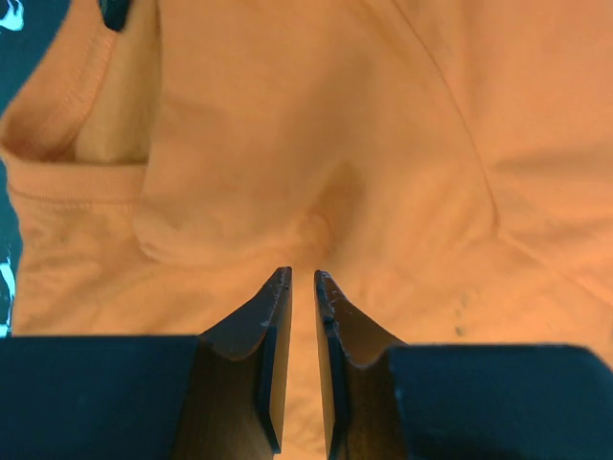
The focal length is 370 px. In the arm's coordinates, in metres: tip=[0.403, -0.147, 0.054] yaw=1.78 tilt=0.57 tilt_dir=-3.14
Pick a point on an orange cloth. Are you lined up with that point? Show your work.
Orange cloth: pixel (414, 149)
Where the gripper would land: (294, 250)
Error right in the picture ≈ 0.054 m
Error up in the picture ≈ 0.049 m
Picture right, in the arm's axes = (cos(yaw), sin(yaw)) = (cos(1.78), sin(1.78)) = (-0.208, 0.978)
Picture up, in the arm's axes = (-sin(yaw), cos(yaw)) = (-0.978, -0.208)
Move = error right · picture right + error up · picture up = 0.054 · (-0.208, 0.978) + 0.049 · (-0.978, -0.208) = (-0.059, 0.043) m
Goal = tip + move = (0.403, -0.147) + (-0.059, 0.043) = (0.344, -0.104) m
Length of the move = √((-0.059)² + 0.043²) = 0.073 m
Lined up (within 0.02 m)? 0.073 ≥ 0.02, so no
